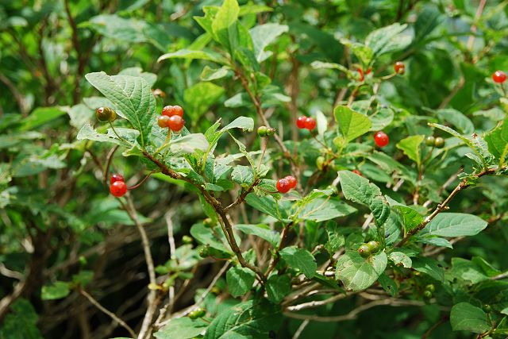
What's the distance from my viewpoint to the broad green leaf seen at (128, 99)? Use a full sentence. Answer: The camera sees the broad green leaf seen at (128, 99) at a depth of 577 millimeters.
Can you estimate how wide the broad green leaf seen at (128, 99) actually is? Use a full sentence. Answer: For the broad green leaf seen at (128, 99), the width is 31 millimeters.
